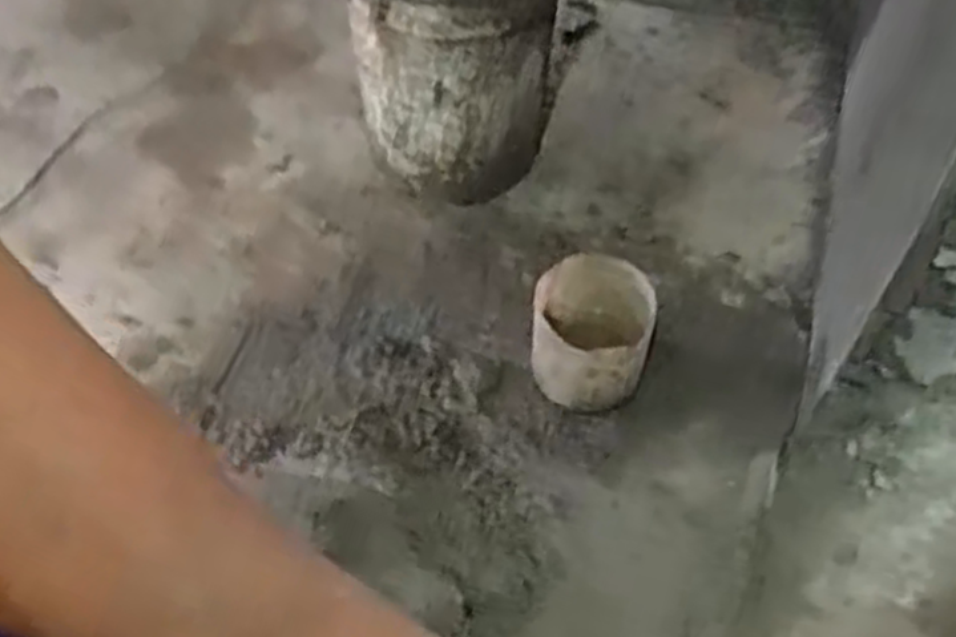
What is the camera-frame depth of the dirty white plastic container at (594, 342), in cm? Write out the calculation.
Edges: (592, 252), (592, 414)
True span across the view ≈ 21.8 cm
Apparent span = 414 - 252 = 162 px
Focal length ≈ 1040 px
Distance = focal length · true span / apparent span = 1040 · 21.8 / 162 = 140.0 cm
